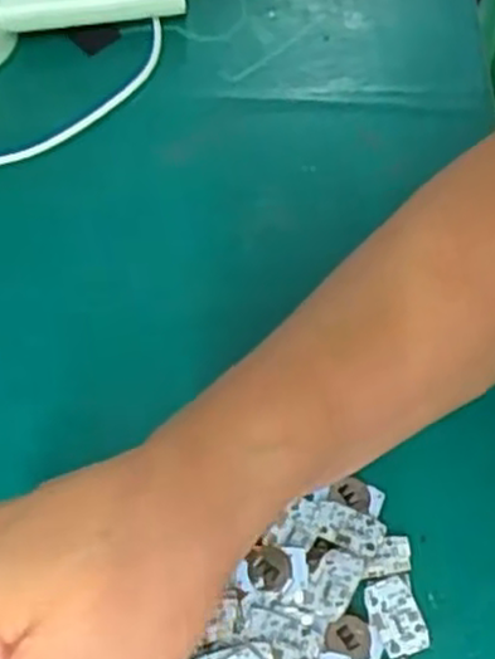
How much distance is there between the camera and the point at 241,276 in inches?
17.90

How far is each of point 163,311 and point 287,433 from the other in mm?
222

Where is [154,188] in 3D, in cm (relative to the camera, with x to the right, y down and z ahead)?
(-5.1, -7.7, 48.8)

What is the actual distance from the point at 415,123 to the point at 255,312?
14.3 cm

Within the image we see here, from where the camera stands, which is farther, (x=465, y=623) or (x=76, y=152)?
(x=76, y=152)

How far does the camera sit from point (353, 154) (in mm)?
481

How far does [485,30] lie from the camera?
54.4cm

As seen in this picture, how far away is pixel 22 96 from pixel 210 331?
0.205 meters

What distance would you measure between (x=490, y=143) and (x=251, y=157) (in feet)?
0.595

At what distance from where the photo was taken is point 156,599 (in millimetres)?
204

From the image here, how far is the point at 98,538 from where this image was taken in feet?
0.670

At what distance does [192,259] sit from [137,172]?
64 millimetres

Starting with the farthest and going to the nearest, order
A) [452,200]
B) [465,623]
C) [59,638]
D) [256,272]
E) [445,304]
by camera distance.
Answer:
[256,272], [465,623], [452,200], [445,304], [59,638]

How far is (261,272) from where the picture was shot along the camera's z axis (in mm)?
455

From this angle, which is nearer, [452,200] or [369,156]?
[452,200]

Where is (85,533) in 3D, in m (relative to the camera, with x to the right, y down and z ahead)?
(-0.038, 0.048, 0.206)

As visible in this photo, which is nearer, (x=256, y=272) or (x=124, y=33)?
(x=256, y=272)

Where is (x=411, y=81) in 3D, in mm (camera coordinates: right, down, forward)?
(93, -140, 501)

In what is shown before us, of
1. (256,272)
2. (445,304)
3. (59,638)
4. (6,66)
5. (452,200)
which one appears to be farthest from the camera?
(6,66)

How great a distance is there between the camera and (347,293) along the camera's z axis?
279 millimetres

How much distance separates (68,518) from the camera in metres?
0.211

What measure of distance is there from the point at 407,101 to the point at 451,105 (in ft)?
0.080

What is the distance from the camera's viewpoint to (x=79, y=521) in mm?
210
